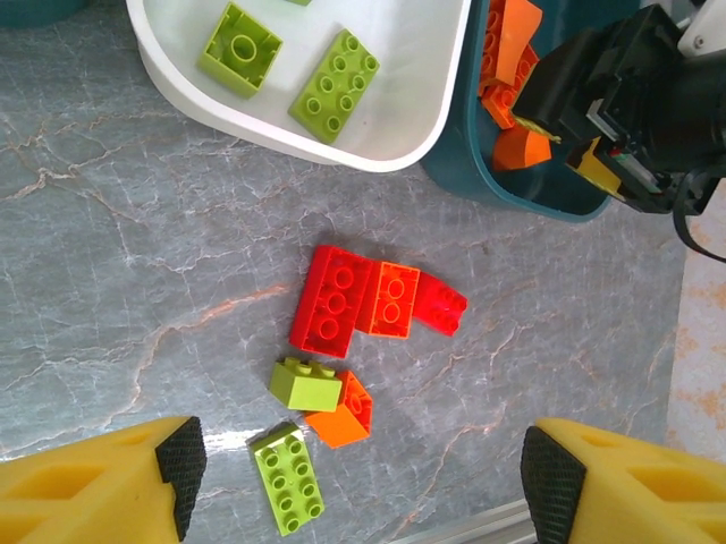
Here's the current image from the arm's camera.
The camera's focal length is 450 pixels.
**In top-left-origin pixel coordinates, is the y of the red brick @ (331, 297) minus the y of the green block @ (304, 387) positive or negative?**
Negative

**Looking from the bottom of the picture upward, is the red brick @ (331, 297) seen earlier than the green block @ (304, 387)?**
No

